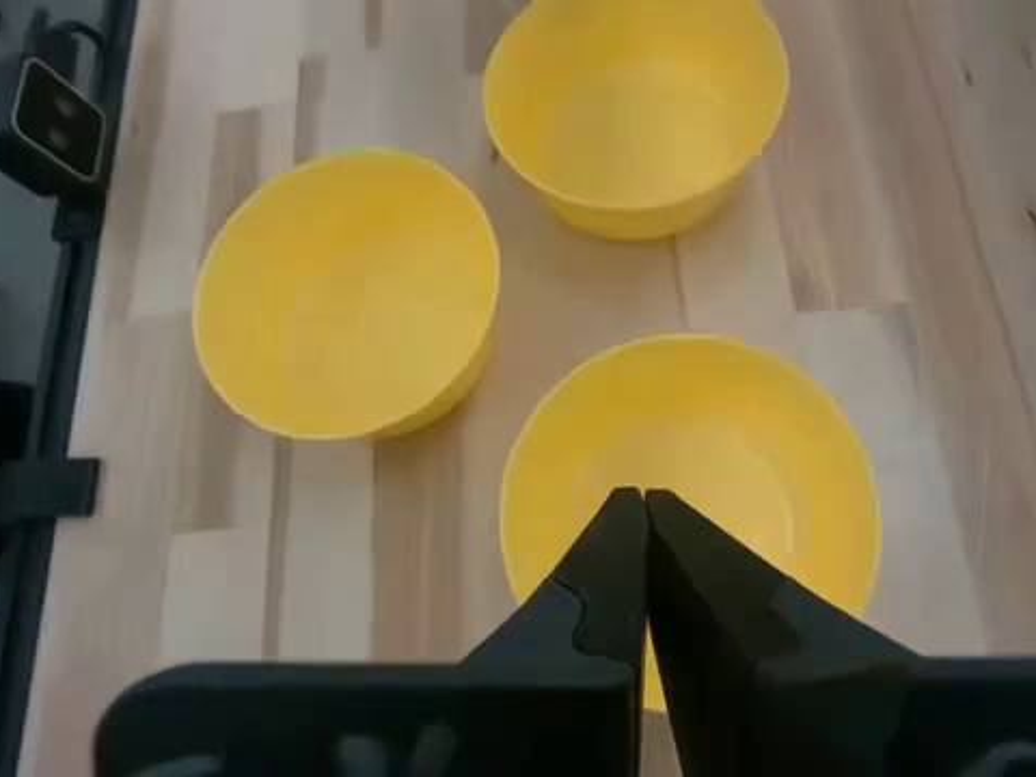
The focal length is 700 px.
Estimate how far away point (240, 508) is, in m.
0.288
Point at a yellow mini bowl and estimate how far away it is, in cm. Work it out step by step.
Location: (348, 279)
Opposite edges: (346, 154), (346, 437)
Size in pixels = 437 - 154 = 283 px
True size ≈ 11.3 cm
Distance = focal length × true size / size in pixels = 700 × 11.3 / 283 = 28.0 cm
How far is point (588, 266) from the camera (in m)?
0.303
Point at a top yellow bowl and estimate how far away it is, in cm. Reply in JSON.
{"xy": [637, 85], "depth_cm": 32.6}
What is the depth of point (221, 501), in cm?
29.0
